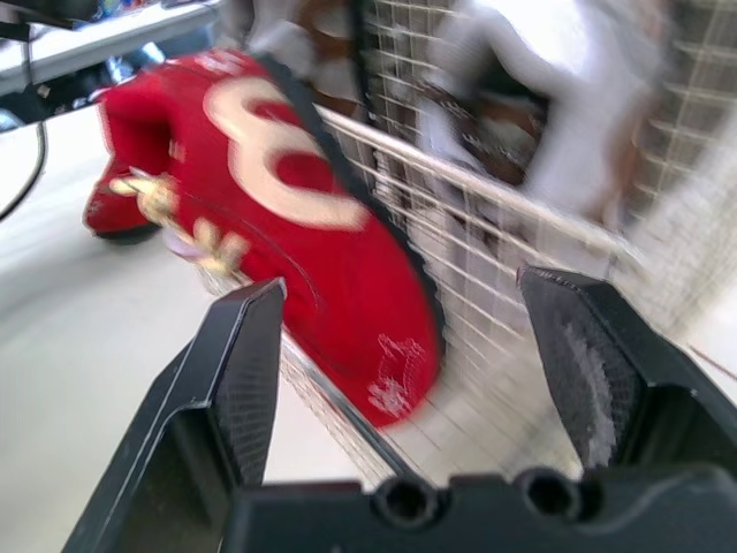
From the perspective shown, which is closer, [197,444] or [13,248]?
[197,444]

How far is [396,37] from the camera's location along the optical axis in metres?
0.231

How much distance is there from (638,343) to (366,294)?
0.092 metres

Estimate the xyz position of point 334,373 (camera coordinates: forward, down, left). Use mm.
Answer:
(152, 33, 13)

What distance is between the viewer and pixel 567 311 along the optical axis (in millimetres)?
81

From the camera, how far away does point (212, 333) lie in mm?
73

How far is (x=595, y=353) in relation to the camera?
7.1cm

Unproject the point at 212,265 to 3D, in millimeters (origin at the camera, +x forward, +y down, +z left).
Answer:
(153, -4, 55)

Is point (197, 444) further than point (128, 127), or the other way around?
point (128, 127)

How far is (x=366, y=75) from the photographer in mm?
228

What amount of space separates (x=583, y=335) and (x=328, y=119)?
0.121 m

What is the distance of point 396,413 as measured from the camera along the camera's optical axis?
159mm

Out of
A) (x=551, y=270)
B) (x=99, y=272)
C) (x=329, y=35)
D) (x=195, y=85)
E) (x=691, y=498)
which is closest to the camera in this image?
(x=691, y=498)

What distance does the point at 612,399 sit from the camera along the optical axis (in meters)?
0.068

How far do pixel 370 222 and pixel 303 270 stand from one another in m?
0.027

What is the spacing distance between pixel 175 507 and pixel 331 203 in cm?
10.5

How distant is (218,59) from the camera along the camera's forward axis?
0.513 feet

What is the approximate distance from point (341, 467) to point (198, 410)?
0.585ft

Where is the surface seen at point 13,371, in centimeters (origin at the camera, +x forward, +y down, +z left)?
(29.0, 6.2, 23.7)

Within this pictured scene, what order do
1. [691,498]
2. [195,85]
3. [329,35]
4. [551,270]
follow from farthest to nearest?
1. [329,35]
2. [195,85]
3. [551,270]
4. [691,498]

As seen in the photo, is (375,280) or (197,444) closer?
(197,444)

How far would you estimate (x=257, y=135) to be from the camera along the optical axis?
14.5 centimetres
